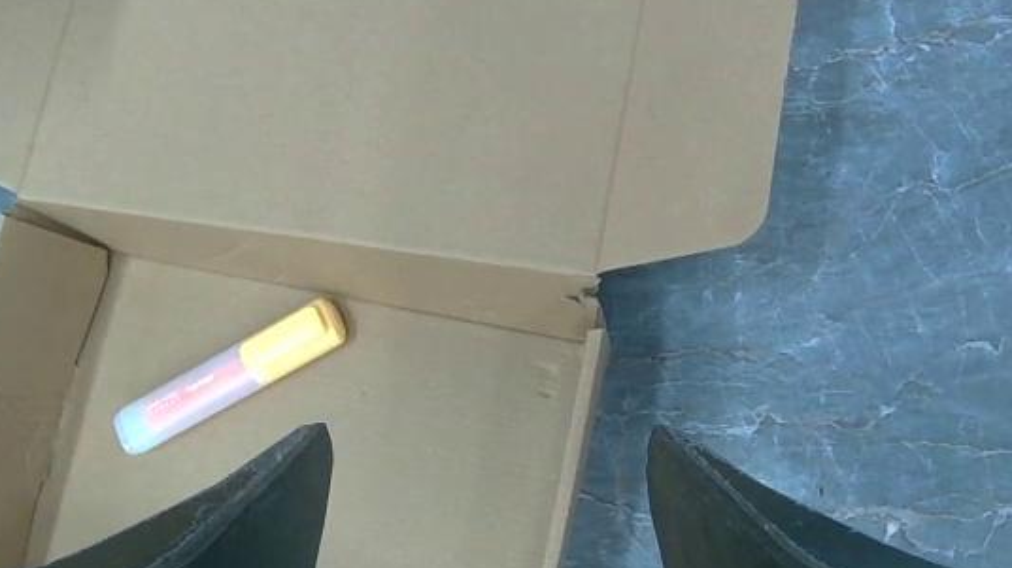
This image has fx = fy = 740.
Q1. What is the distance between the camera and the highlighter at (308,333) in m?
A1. 0.319 m.

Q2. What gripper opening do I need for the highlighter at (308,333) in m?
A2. 0.023 m.

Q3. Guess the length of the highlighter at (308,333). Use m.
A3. 0.120 m.

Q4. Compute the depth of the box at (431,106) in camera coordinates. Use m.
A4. 0.277 m.

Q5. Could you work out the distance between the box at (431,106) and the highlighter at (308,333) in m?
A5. 0.110 m.

